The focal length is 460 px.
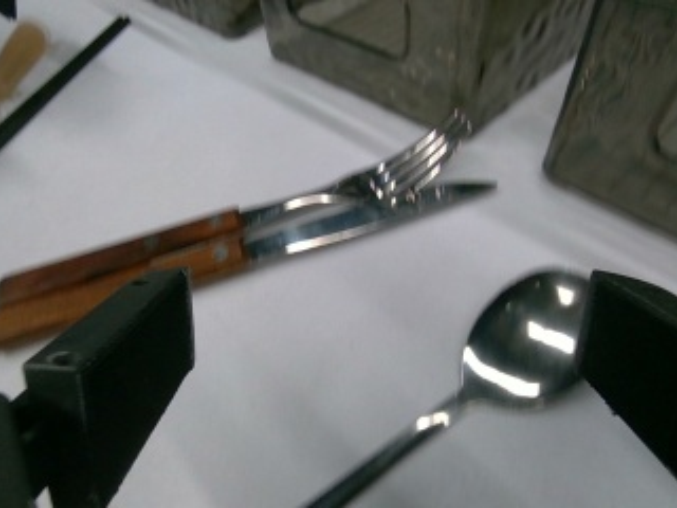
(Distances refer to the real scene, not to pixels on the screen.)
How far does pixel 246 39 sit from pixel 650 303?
30.1 centimetres

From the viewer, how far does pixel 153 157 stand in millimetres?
235

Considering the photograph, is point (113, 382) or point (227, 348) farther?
point (227, 348)

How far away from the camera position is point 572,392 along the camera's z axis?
0.452 ft

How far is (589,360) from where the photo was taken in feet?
0.293

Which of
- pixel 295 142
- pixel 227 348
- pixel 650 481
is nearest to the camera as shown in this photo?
pixel 650 481

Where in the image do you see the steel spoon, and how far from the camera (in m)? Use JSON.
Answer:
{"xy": [513, 354], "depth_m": 0.138}

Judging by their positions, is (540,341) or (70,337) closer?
(70,337)

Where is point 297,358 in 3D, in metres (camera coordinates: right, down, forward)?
(-0.014, 0.035, 0.155)

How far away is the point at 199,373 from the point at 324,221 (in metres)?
0.075

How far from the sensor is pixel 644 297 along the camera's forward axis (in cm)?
7.8

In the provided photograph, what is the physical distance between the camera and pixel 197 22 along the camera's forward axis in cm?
32.7

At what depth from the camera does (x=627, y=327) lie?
79 millimetres

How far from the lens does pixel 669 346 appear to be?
0.233 ft

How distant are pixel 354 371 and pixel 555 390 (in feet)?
0.199

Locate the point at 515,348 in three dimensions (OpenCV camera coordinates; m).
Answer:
(0.053, 0.029, 0.139)

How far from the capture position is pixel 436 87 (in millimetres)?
205

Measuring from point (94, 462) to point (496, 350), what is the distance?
0.376ft
